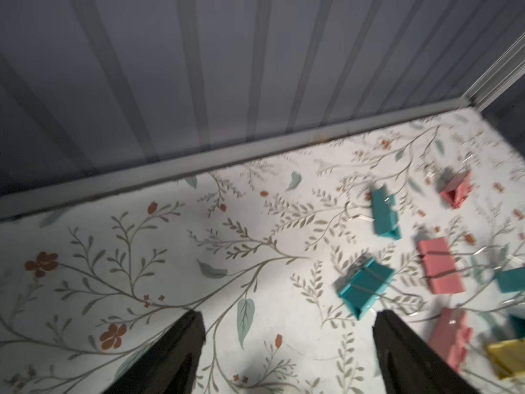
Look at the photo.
(1) gripper axis vs the blue clip at x=368, y=283: inside 50 millimetres?
Solution: no
(2) Lateral offset direction of the pale yellow binder clip at x=521, y=359 relative to the TCP: left or right? Tell me briefly.
Solution: Right, as far as I can tell.
(3) How far past the fingertips, in the pointing direction, is the pale yellow binder clip at x=521, y=359? Tell me briefly.
Solution: About 48 millimetres, forward only.
(4) How far past the fingertips, in the pointing direction, is the blue clip at x=368, y=283? Tell me briefly.
Solution: Approximately 78 millimetres.
